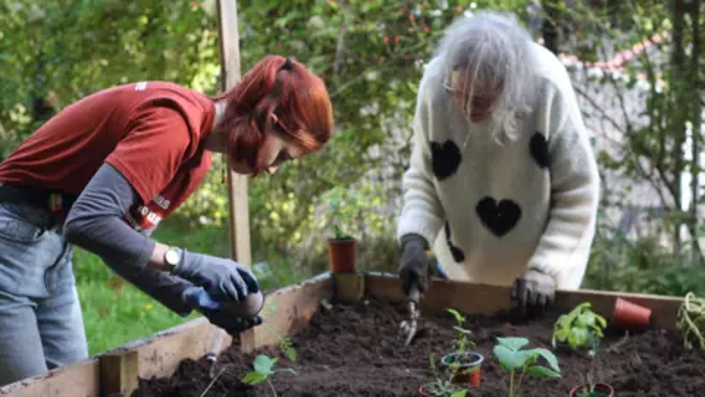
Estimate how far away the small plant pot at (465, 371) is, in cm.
194.8
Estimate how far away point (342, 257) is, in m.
2.939
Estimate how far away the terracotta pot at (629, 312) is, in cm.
239.8
